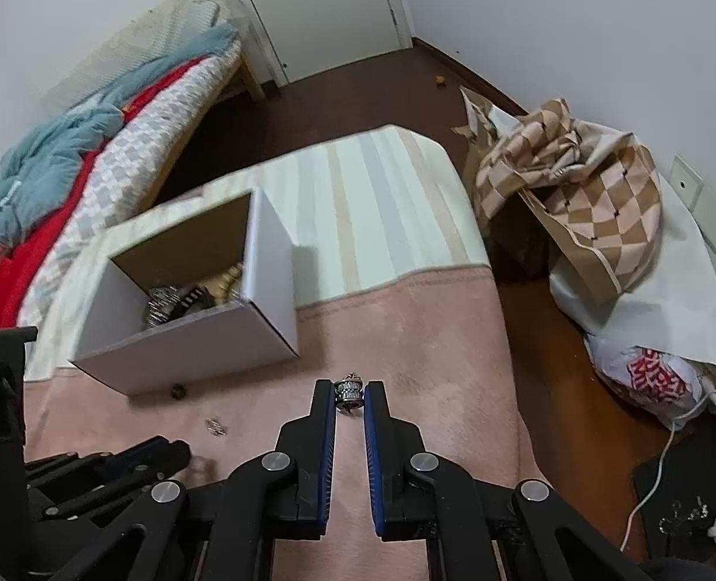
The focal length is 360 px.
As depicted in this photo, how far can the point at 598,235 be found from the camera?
498mm

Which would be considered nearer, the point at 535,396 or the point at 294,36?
the point at 535,396

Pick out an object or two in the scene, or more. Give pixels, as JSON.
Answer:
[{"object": "silver necklace", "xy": [350, 391]}]

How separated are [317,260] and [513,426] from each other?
20.0 centimetres

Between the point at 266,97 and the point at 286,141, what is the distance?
31.53 inches

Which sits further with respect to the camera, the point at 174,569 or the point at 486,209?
the point at 486,209

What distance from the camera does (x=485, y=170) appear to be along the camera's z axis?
2.072 ft

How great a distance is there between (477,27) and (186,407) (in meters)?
1.508

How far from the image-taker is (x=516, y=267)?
29.91 inches

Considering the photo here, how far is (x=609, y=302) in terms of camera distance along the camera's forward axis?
19.65 inches

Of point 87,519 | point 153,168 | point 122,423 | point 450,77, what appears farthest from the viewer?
point 450,77

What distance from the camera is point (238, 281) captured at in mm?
310

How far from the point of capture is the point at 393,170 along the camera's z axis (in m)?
0.340

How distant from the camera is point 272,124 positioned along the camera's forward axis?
1.665 meters

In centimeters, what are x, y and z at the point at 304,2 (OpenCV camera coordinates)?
(-31.0, -175.4, 163.5)

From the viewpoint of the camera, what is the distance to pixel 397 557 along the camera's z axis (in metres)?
0.150

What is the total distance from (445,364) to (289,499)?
0.163 m

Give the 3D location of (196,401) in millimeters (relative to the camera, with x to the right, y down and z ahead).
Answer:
(-124, 84, 246)
